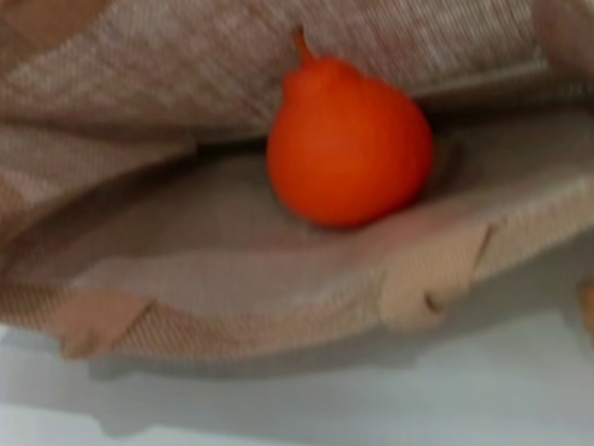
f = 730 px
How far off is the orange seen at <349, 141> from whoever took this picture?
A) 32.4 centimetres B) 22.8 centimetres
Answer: A
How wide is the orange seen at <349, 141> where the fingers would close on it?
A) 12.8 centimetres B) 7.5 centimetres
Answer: B
